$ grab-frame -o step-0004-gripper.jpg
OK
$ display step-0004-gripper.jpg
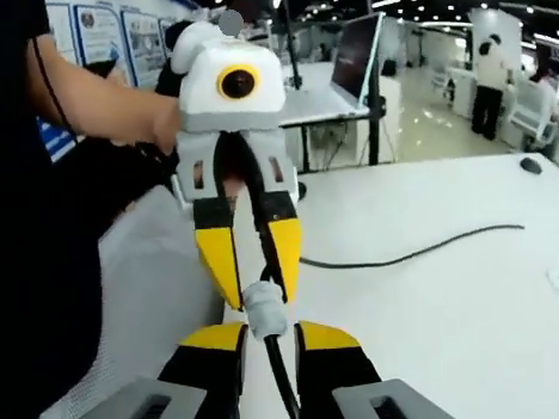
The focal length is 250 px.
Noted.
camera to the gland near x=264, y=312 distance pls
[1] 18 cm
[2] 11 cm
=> [2]
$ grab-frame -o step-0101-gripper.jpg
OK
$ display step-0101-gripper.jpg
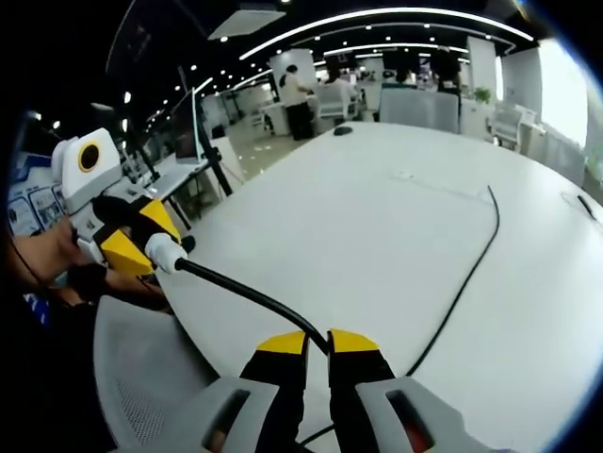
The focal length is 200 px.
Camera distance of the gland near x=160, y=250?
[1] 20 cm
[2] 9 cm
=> [2]
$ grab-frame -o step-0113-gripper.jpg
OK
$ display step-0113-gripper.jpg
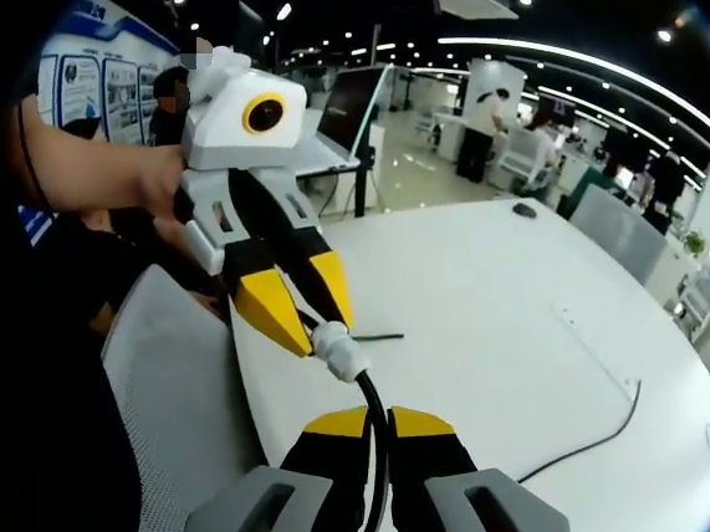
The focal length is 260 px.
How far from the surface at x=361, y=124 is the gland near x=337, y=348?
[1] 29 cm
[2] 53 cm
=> [2]
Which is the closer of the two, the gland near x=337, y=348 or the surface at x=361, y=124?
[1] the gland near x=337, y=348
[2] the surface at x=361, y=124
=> [1]
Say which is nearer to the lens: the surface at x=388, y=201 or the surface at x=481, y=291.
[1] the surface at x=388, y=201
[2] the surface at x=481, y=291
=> [2]
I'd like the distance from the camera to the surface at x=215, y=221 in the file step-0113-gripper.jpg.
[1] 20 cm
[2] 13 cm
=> [2]
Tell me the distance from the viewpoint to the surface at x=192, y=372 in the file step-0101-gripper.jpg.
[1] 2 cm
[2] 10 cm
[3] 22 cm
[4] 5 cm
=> [3]
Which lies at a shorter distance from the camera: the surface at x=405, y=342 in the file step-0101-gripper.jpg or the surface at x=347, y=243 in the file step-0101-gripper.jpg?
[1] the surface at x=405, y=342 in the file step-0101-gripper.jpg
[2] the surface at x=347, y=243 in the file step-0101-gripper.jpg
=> [1]
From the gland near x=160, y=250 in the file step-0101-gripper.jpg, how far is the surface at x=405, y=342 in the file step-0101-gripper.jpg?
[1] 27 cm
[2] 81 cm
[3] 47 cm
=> [1]
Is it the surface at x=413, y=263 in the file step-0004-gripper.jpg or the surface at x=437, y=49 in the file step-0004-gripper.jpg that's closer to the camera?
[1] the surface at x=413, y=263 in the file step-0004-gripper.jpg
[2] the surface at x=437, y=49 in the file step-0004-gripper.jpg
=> [1]
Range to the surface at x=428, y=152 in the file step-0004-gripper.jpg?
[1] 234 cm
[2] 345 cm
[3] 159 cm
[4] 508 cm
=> [1]
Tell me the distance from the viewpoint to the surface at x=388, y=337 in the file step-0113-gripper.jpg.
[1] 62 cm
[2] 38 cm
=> [2]
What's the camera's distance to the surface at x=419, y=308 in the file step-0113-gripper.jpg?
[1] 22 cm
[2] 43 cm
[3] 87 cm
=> [2]
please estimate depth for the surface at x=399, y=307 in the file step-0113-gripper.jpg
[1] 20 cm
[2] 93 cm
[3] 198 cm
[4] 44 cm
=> [4]
